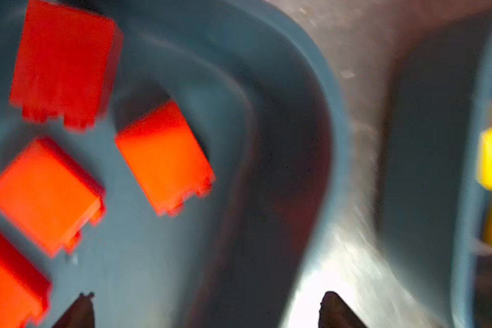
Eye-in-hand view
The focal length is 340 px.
<question>If one sentence says the red lego seen at (69, 45) is not left of centre and another says the red lego seen at (69, 45) is not right of centre, which sentence is correct, the first or the second?</question>
<answer>the second</answer>
<question>Was the camera aimed too far right to have the red lego seen at (69, 45) centred?</question>
<answer>yes</answer>
